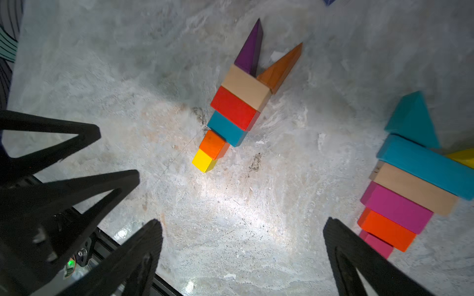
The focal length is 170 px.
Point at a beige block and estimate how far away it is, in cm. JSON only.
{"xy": [249, 89], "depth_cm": 21.0}
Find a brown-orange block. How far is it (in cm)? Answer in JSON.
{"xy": [372, 222], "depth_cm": 19.4}
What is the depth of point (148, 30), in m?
0.276
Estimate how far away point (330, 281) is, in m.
0.218
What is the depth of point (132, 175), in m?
0.157
